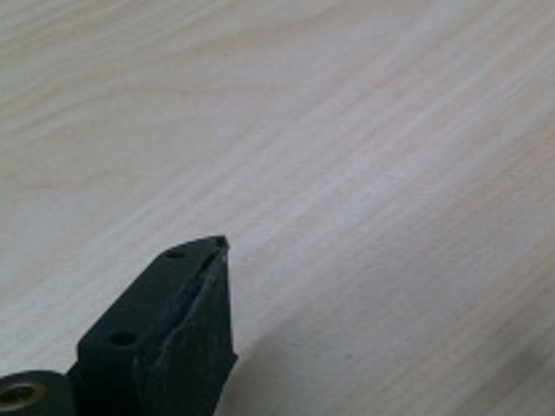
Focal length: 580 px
- Is the point at (170, 194) less than 60 mm out from the lens?
- no
- how far away is the point at (505, 71) from the camera in this shot
(in mm)
- approx. 142 mm
- How far is the point at (253, 173) from where the picture was taken in mm?
- approx. 134 mm
- What depth does the camera see the point at (325, 159) at in mm?
- approx. 134 mm
- Depth reading at the point at (258, 307) in mm?
- approx. 116 mm
- camera to the point at (116, 264) distance pls
(in mm)
- approx. 126 mm
- I want to know how far the point at (22, 264) is from the camera. (in mm)
- approx. 128 mm
- Could you tell me how far apart the point at (253, 173) and the point at (116, 264) really are in mm?
- approx. 35 mm
